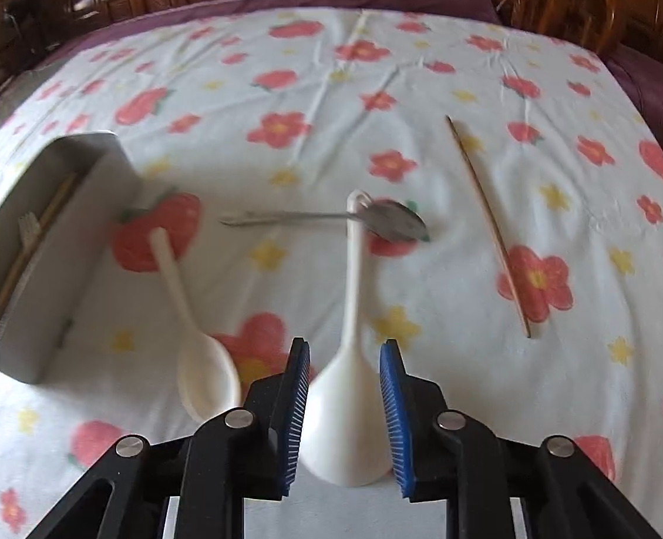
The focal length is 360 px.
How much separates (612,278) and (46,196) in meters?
0.49

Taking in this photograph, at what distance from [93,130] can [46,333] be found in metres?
0.29

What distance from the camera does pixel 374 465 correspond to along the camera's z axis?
0.15 m

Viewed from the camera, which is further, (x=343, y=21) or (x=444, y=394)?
(x=343, y=21)

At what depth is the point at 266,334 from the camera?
0.666 feet

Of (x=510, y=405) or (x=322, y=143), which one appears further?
(x=322, y=143)

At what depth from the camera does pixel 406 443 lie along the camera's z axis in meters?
0.08

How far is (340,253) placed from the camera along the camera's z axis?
229mm

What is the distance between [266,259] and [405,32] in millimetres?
400

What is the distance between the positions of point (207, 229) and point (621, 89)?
0.56m

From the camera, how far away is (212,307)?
0.704ft

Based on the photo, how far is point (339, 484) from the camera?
15.5cm

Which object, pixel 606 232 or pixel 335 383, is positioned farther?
pixel 606 232

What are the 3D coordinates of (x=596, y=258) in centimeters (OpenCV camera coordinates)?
(19.0, -0.7, 21.0)

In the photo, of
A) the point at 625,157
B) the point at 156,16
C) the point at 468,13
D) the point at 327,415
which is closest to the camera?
the point at 327,415

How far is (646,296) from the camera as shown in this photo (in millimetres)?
189

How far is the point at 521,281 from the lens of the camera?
20.7cm

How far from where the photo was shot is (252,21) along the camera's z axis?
0.49 m

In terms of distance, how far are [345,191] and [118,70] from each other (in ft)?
1.63

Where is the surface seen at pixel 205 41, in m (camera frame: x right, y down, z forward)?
(-0.201, -0.354, 0.461)

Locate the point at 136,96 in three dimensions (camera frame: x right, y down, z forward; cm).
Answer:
(-25.7, -22.4, 38.5)

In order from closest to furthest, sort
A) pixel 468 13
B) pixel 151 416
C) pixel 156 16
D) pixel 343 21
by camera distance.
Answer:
pixel 151 416
pixel 343 21
pixel 468 13
pixel 156 16

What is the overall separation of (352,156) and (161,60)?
1.301ft
